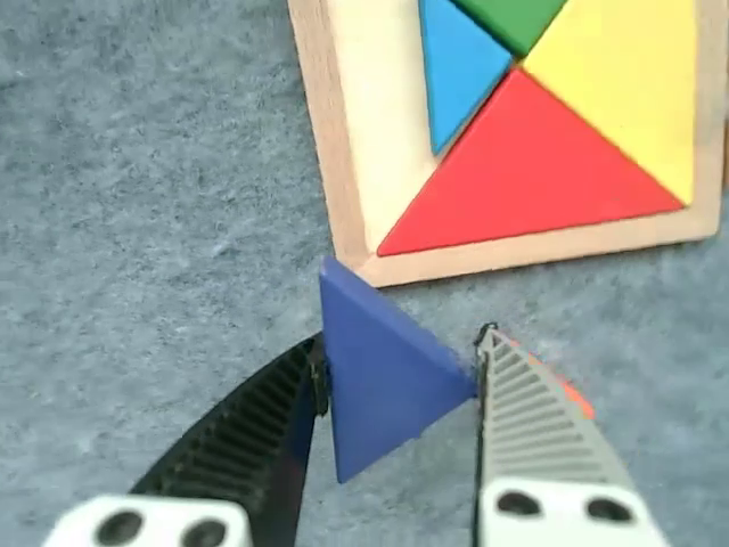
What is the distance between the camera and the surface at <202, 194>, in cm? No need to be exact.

roughly 17 cm

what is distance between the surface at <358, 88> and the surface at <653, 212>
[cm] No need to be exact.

roughly 10 cm

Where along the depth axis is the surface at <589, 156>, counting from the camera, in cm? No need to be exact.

roughly 16 cm

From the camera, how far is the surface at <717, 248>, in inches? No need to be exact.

roughly 7 in

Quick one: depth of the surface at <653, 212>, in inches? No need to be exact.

roughly 6 in

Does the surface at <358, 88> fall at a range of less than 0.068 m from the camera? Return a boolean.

false

